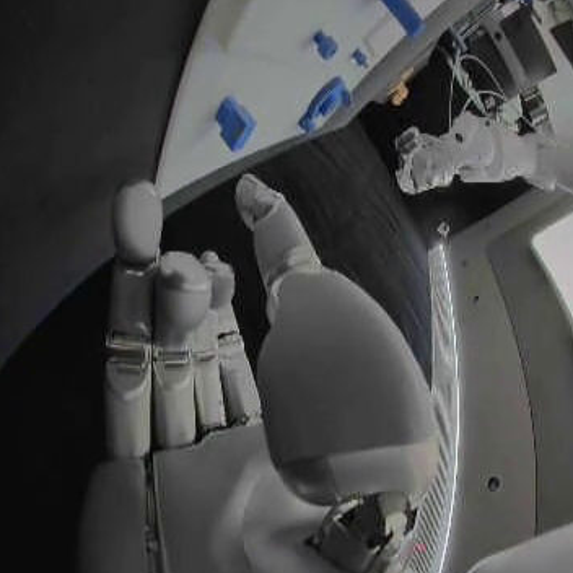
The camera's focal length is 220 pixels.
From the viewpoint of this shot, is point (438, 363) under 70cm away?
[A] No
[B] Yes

A

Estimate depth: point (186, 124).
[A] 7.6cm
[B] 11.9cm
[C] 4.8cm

B

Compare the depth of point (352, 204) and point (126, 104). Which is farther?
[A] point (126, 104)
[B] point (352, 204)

B

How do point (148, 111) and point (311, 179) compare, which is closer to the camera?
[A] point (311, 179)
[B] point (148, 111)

B

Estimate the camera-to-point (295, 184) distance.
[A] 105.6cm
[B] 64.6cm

A

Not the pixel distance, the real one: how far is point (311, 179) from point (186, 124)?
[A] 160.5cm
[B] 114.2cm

B

